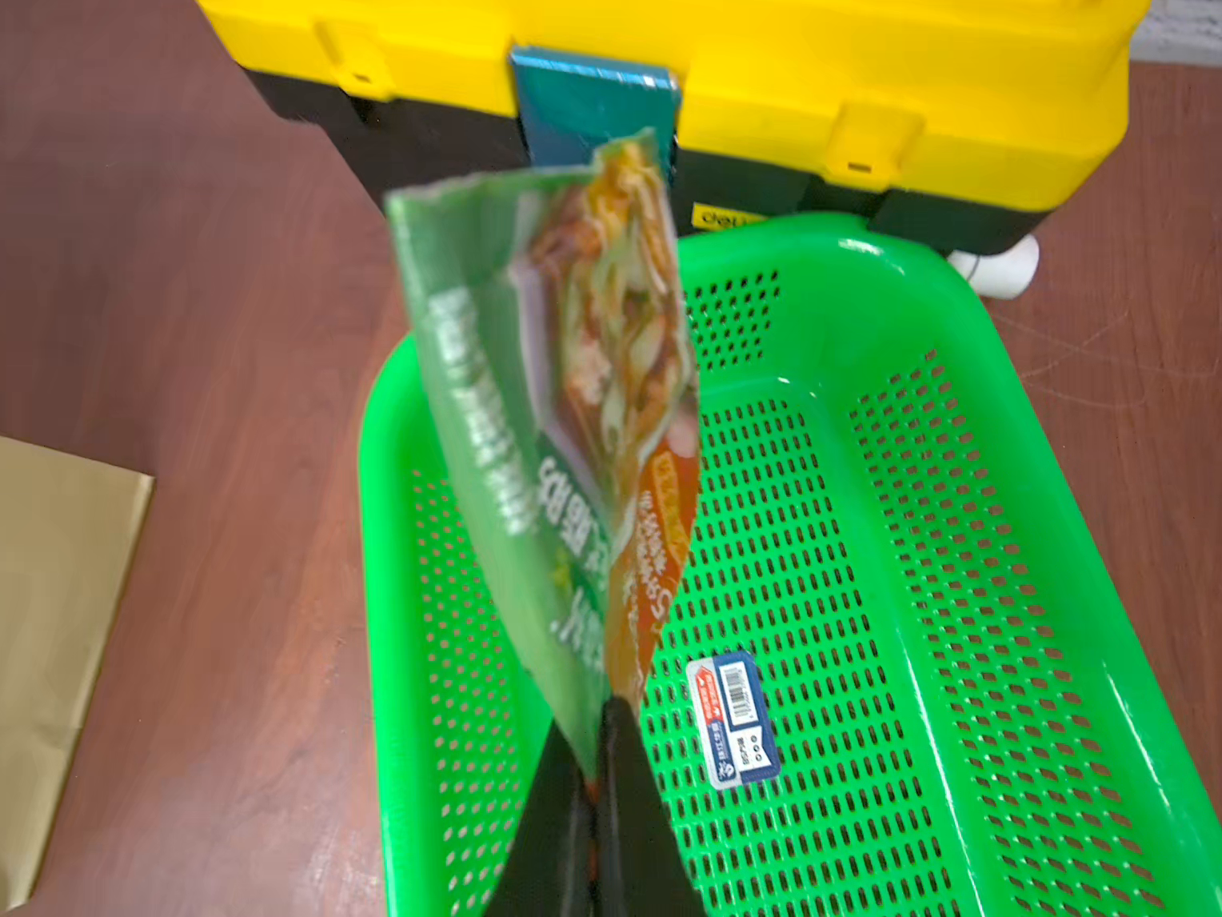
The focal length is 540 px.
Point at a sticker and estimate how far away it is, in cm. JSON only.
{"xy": [735, 728], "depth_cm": 26.9}
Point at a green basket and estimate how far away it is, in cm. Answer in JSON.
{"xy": [991, 782], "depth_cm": 23.7}
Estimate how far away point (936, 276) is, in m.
0.221
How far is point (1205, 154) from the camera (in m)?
0.348
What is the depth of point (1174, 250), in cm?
33.3
